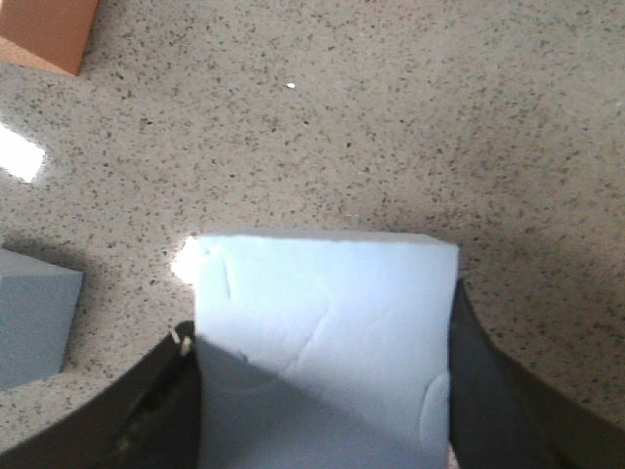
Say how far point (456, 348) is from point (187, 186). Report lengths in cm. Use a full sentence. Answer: distance from point (456, 348) to point (187, 186) is roughly 19.9 cm
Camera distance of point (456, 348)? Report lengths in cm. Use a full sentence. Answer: Measured from the camera, point (456, 348) is 10.0 cm away.
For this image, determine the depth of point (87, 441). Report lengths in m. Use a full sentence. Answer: Point (87, 441) has a depth from the camera of 0.069 m.
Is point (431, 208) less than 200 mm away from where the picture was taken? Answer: no
